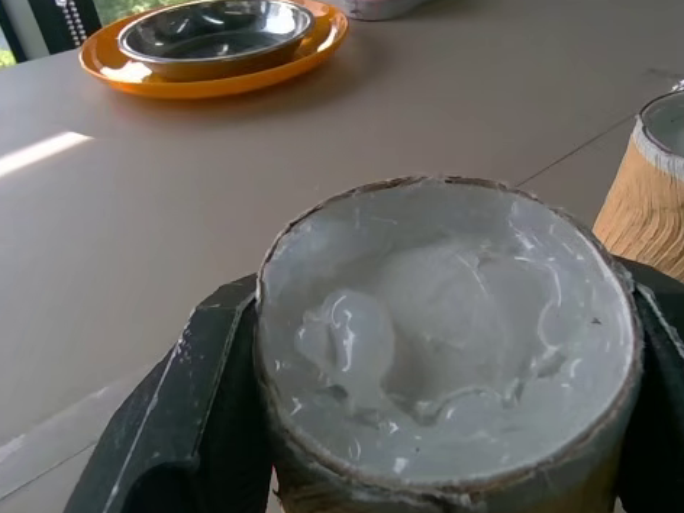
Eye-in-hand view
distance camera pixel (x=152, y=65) 413 millimeters
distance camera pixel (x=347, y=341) 76 millimeters
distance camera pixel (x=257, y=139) 358 millimeters
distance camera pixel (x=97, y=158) 361 millimeters
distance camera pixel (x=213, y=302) 85 millimeters
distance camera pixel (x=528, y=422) 66 millimeters
